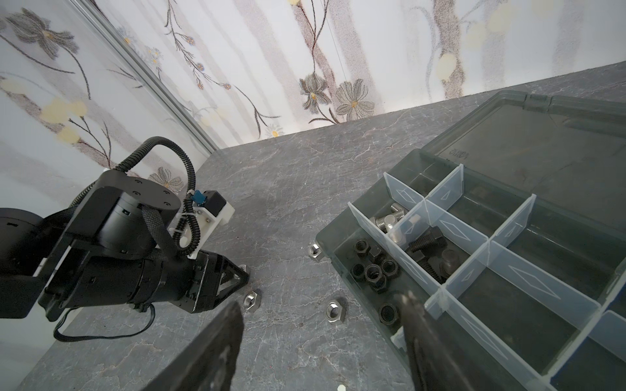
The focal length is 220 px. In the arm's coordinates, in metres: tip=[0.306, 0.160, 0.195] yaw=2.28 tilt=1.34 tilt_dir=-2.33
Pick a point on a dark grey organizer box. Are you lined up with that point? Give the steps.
Dark grey organizer box: pixel (338, 237)
Going straight down, the gripper lands at: (405, 388)
Gap right in the picture ~ -0.043 m
Gap up in the picture ~ 0.159 m
Picture right, in the arm's axes = (cos(yaw), sin(yaw)) = (cos(2.28), sin(2.28)) = (-0.651, 0.759)
Picture up, in the arm's axes = (-sin(yaw), cos(yaw)) = (-0.759, -0.651)
Move = gap right * picture right + gap up * picture up = -0.043 * (-0.651, 0.759) + 0.159 * (-0.759, -0.651) = (-0.093, -0.136) m
Goal = tip + move = (0.306, 0.160) + (-0.093, -0.136) = (0.213, 0.024) m
Distance to move = sqrt((-0.093)**2 + (-0.136)**2) = 0.165 m
Lined up (within 0.02 m)? 0.165 >= 0.02, so no
